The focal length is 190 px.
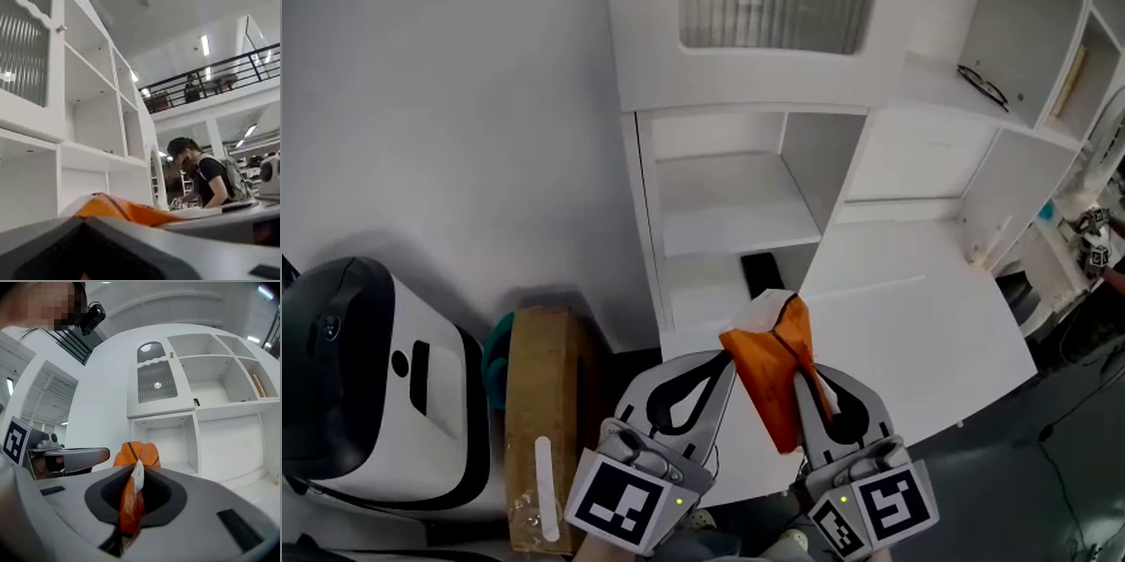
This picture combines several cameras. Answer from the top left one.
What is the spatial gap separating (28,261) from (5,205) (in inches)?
17.94

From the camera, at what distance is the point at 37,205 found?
360 mm

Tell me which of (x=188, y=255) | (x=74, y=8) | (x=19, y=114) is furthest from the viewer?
(x=74, y=8)

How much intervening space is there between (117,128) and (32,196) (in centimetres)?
48.7

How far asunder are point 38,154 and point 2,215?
20.8 centimetres

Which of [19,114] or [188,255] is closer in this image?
[188,255]

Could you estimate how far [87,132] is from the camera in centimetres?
82.1

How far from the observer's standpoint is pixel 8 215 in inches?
14.89

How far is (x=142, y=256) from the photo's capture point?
71 millimetres

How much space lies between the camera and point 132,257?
7.4cm

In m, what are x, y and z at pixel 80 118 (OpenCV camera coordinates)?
(-0.267, -0.099, 0.842)

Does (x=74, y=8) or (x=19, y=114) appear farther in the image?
(x=74, y=8)

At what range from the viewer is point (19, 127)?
28.9cm

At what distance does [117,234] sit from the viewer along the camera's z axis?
0.291 ft

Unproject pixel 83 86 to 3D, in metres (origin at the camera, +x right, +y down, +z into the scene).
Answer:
(-0.234, -0.230, 0.772)

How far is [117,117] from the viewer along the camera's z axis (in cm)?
80.9

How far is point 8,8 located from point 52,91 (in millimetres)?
212

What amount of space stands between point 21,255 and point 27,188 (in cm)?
38.6

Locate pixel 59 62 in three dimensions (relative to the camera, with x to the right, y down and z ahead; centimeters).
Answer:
(-19.3, -19.7, 42.4)

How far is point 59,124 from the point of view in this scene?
0.39 meters

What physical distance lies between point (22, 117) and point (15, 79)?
75mm

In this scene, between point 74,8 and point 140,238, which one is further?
point 74,8

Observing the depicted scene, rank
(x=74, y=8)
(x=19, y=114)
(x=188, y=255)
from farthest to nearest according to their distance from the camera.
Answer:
1. (x=74, y=8)
2. (x=19, y=114)
3. (x=188, y=255)
